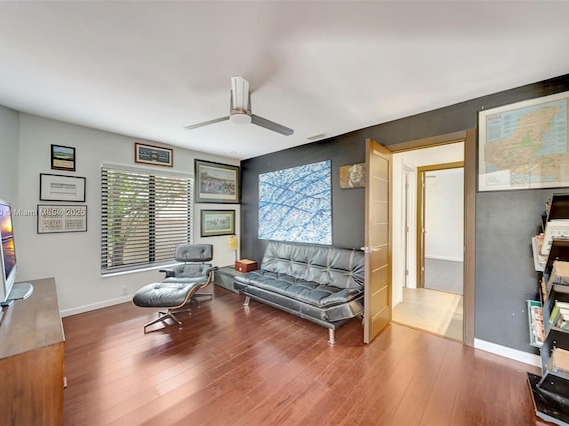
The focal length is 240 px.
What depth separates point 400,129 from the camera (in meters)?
2.94

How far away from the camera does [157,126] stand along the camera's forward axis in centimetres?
310

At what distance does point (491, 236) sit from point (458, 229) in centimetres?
504

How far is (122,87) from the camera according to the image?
7.02 feet

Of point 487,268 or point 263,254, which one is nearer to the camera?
point 487,268

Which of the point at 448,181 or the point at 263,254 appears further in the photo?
the point at 448,181

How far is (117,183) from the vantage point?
3.46 metres

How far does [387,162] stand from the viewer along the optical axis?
9.72 feet

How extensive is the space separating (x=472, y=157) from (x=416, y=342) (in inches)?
79.0

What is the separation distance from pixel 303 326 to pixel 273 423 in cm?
137

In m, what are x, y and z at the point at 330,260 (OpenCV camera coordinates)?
(0.63, 0.67, 3.35)

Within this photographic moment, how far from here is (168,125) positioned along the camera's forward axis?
307cm

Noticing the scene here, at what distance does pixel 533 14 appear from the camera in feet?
4.66

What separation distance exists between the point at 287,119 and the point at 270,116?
218mm

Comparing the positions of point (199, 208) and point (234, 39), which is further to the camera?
point (199, 208)

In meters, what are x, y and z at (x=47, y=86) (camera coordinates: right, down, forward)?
(-2.19, -1.17, 2.11)

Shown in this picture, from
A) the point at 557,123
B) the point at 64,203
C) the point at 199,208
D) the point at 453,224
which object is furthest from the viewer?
the point at 453,224

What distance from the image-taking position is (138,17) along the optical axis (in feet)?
4.54

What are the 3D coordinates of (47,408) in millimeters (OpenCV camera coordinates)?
(-1161, 958, 1117)

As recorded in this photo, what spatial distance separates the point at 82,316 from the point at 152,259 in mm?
1124

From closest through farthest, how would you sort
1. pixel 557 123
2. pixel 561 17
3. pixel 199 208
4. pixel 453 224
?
pixel 561 17 < pixel 557 123 < pixel 199 208 < pixel 453 224

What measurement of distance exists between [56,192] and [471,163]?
4818 millimetres

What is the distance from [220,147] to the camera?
4.12m
